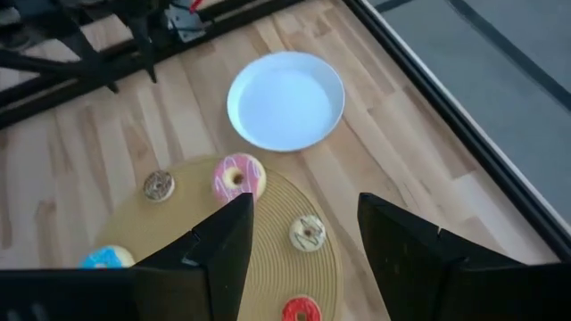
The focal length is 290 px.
(1) If this photo were flipped upside down, would the pink donut at (238, 172) appear above the pale donut at (308, 227)?
Solution: no
(2) If you read the image row by row starting at the top edge, which of the pink donut at (238, 172) or the pale donut at (308, 227) comes up first?
Solution: the pink donut
